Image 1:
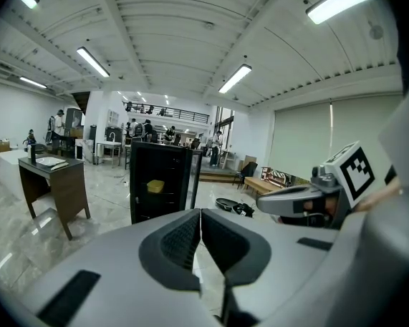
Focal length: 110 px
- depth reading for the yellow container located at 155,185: 0.81 meters
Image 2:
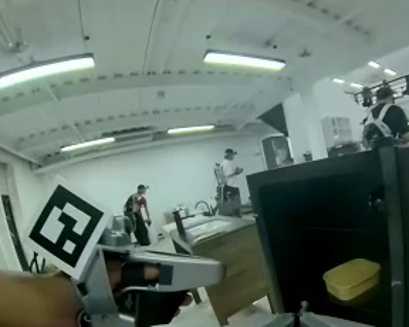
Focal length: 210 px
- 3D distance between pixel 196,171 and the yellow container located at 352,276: 5.56 meters
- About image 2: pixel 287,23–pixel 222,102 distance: 2.78 meters
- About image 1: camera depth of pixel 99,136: 2.65 meters
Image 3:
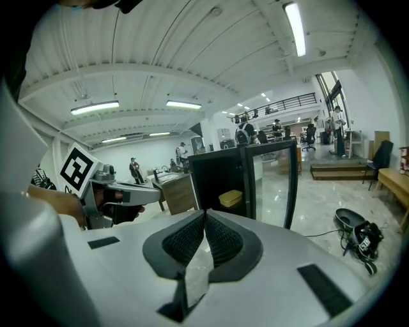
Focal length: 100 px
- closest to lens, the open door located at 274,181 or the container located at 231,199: the open door
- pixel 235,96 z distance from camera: 2.90 meters
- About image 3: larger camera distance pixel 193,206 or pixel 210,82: pixel 210,82
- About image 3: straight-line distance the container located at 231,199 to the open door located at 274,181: 0.30 meters
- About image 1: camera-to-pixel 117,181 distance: 2.08 meters
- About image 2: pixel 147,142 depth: 5.92 meters
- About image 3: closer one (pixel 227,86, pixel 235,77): pixel 235,77
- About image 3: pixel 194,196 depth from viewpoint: 1.52 meters
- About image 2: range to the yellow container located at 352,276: 0.43 meters
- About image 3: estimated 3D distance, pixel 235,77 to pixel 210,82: 0.73 meters
